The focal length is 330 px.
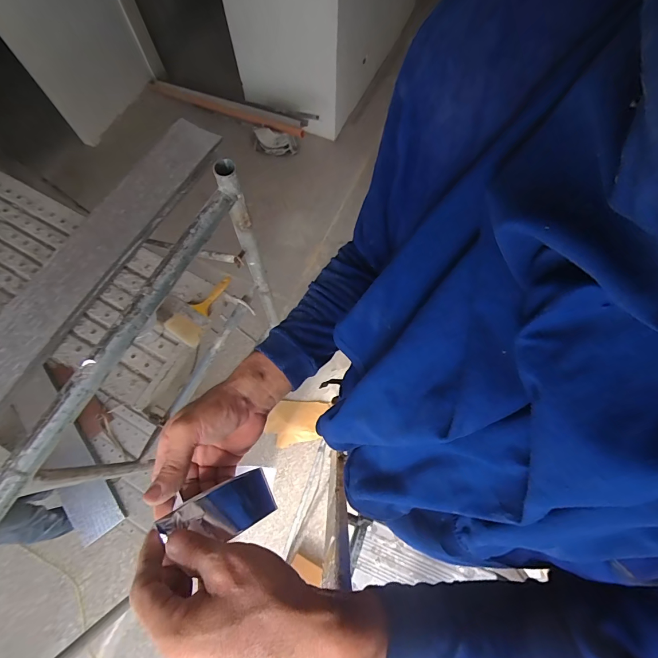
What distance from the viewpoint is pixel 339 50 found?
7.193ft

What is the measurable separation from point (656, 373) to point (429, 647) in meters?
0.242

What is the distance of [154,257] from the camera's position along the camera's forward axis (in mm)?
1001

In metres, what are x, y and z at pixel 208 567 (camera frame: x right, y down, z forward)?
(-0.087, 0.172, 0.242)

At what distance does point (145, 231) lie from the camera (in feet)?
3.357

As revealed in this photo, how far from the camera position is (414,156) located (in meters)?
0.214

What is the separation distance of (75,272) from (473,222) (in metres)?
1.097

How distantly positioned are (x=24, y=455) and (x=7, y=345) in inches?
23.53

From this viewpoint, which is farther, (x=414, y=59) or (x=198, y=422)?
(x=198, y=422)

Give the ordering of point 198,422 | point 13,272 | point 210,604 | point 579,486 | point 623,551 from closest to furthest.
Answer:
point 579,486 → point 623,551 → point 210,604 → point 198,422 → point 13,272

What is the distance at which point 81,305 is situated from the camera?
3.001 feet

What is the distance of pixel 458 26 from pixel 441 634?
0.384m

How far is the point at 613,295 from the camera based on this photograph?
11.1 cm

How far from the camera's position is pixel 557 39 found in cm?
14.7

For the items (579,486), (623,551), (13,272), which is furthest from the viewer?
(13,272)

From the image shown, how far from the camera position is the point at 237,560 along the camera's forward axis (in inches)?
9.41

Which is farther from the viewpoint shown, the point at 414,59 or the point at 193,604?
the point at 193,604

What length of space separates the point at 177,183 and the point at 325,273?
90.5 cm

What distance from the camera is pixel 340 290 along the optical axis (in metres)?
0.400

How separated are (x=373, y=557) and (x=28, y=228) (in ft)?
4.241

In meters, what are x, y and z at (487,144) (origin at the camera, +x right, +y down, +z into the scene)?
(0.082, -0.096, 0.173)

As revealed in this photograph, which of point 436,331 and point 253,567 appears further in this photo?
point 253,567

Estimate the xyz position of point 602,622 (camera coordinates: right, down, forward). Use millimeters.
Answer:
(199, 214, 243)
